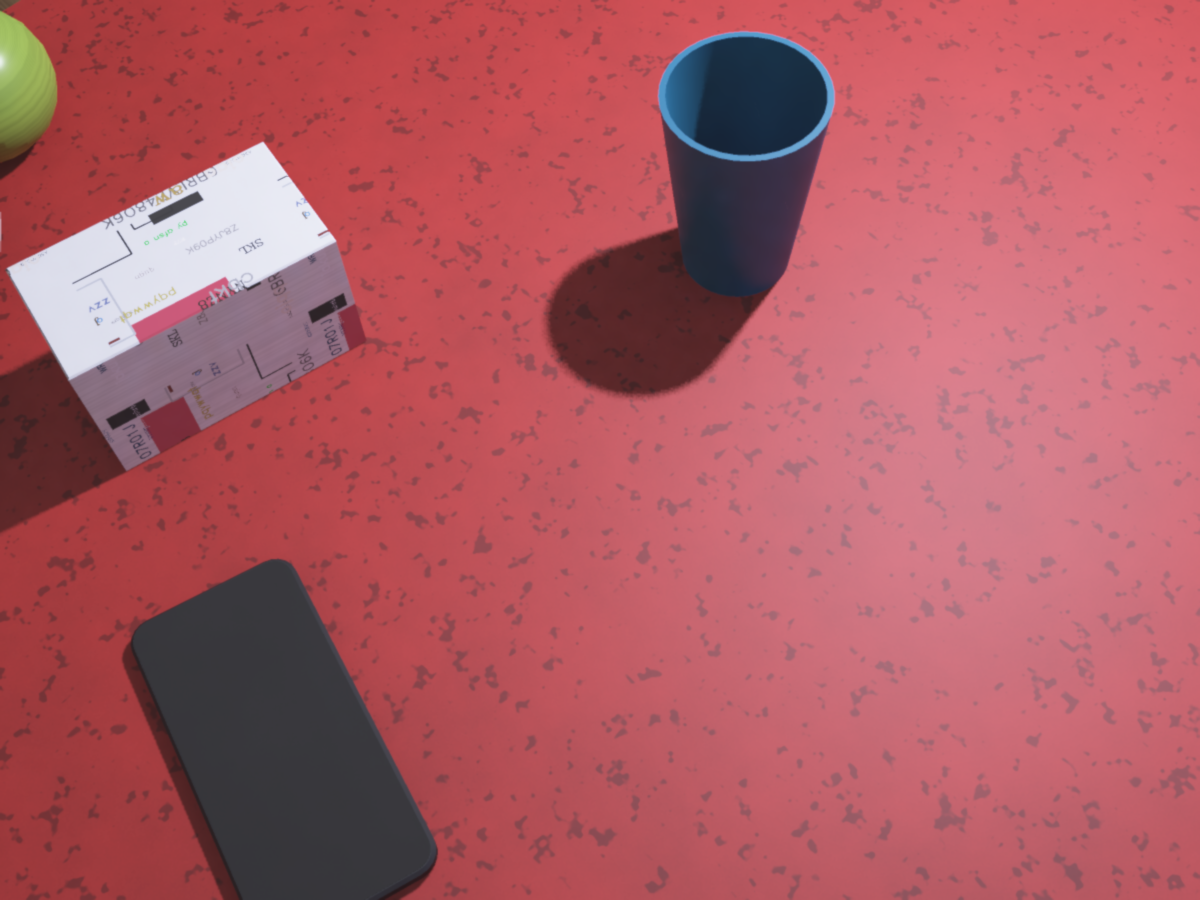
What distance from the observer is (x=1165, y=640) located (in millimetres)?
613

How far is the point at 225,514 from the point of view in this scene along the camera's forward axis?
0.66 meters

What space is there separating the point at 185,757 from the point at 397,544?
0.418 feet

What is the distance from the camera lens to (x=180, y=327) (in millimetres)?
625

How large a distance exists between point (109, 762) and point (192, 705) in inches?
1.61

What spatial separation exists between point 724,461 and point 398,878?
23.2cm

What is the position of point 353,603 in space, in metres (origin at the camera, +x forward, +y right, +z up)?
(0.636, -0.108, -0.067)

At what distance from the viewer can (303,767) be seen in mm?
591

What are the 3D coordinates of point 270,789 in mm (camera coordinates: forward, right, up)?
(587, -133, -137)

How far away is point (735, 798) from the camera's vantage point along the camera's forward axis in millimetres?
586

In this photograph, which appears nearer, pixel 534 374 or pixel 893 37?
pixel 534 374

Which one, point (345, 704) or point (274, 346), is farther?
point (274, 346)

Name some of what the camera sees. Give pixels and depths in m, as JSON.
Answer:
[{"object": "cup", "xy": [745, 118], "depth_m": 0.686}]

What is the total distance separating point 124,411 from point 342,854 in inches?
8.60

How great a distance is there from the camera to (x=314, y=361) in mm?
695

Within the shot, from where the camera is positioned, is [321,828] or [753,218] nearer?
[321,828]

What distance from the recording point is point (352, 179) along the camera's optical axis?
761 millimetres

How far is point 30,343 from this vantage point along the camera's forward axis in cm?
71.5
